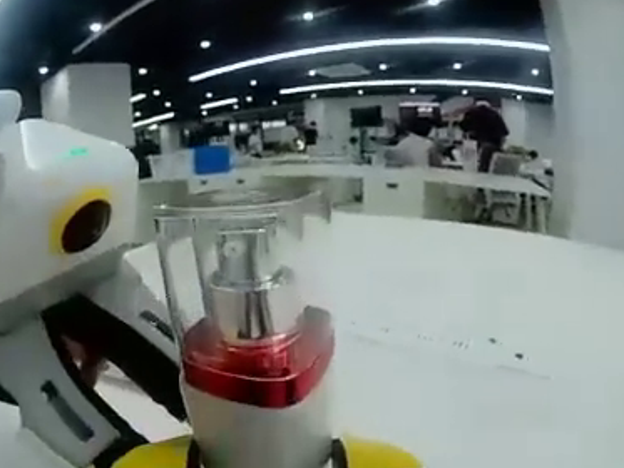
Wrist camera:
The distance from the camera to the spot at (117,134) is 4.25 m.
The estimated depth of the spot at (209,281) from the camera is 0.08 m.
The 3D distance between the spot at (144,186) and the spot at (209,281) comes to 3.70 m.
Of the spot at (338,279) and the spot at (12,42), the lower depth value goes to the spot at (338,279).
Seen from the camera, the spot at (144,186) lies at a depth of 3.34 m.
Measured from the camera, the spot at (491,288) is 0.49 m away.
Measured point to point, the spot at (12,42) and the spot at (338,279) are 4.64 m apart.
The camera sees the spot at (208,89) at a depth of 5.15 m.
